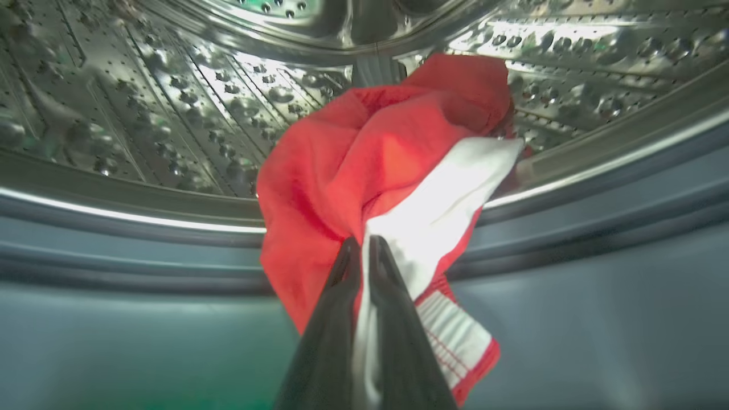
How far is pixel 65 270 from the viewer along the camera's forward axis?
0.379 feet

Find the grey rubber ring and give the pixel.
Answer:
[569, 239]

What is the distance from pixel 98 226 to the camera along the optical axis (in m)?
0.124

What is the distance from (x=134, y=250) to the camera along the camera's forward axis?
12.7 centimetres

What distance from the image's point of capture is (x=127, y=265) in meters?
0.125

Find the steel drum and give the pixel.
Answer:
(171, 97)
